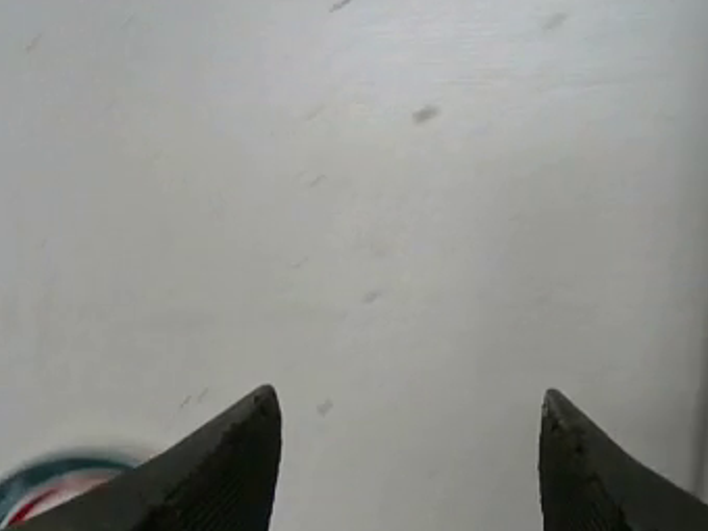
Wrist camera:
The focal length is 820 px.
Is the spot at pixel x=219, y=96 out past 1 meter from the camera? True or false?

False

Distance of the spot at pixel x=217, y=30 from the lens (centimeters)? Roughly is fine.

Maybe 42 centimeters.

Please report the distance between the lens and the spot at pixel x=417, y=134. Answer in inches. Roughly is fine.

Estimated at 16 inches.

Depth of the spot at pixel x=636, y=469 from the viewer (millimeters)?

I'd estimate 100 millimeters.

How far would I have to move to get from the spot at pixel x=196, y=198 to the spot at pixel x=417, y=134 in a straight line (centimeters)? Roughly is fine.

Straight line: 12 centimeters.

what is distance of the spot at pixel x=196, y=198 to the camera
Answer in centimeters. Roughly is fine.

Close to 43 centimeters.

